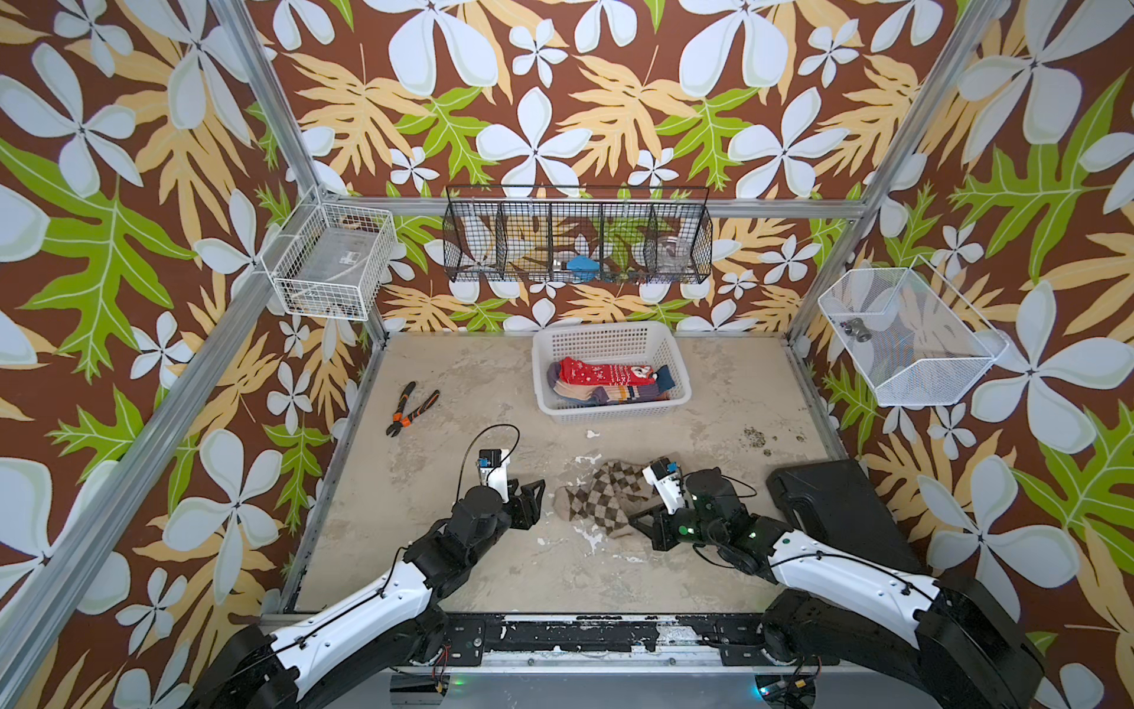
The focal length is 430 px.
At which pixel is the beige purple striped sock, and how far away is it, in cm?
(659, 389), 104.9 cm
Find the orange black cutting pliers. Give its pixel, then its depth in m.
(400, 420), 1.034 m
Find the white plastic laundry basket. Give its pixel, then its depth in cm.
(613, 367), 109.9 cm
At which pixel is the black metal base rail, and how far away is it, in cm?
(738, 640), 75.4 cm
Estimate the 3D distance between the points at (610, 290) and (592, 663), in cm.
84.0
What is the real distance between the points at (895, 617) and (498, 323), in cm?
104.2
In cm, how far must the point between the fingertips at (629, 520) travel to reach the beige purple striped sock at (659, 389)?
34.8
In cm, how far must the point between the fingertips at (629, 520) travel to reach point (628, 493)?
9.8
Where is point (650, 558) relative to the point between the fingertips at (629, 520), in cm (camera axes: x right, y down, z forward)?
4.6, 8.4, 2.9
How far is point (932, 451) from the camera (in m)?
0.79
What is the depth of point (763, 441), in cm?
101.8
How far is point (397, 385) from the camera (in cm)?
111.9
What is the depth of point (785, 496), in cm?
87.5
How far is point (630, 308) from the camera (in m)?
1.21
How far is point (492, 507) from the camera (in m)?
0.63
